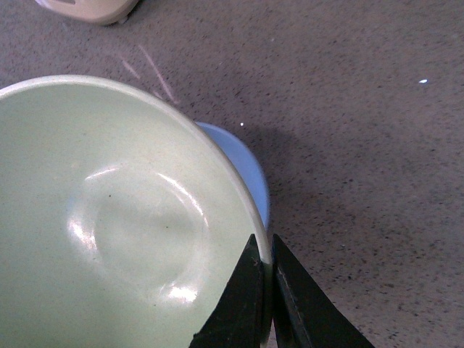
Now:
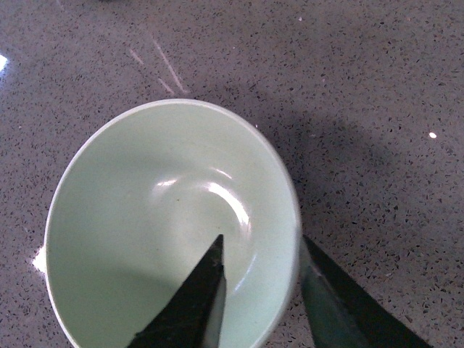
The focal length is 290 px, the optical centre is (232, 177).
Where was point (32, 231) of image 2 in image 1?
hidden
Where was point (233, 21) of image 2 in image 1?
[219, 42]
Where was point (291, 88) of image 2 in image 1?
[268, 94]
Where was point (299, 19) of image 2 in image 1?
[272, 39]
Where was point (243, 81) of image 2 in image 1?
[230, 89]
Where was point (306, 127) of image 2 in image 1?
[280, 123]
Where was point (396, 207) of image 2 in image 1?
[351, 180]
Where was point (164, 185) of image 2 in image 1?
moved
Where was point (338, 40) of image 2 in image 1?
[303, 56]
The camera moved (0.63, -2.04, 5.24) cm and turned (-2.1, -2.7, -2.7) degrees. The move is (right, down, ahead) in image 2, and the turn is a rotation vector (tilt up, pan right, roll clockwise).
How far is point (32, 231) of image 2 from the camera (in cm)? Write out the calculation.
In image 1: hidden, so can't triangulate
Estimated depth ~ 24.2 cm
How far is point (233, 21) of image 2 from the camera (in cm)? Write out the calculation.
In image 1: (219, 42)
Lens distortion: small
Without the rotation = (219, 42) rotated by (2.1, 2.7, 2.7) degrees = (239, 29)
Shift in y = 29 - 21 = 8 px, too small to triangulate
Estimated depth ~ 23.9 cm
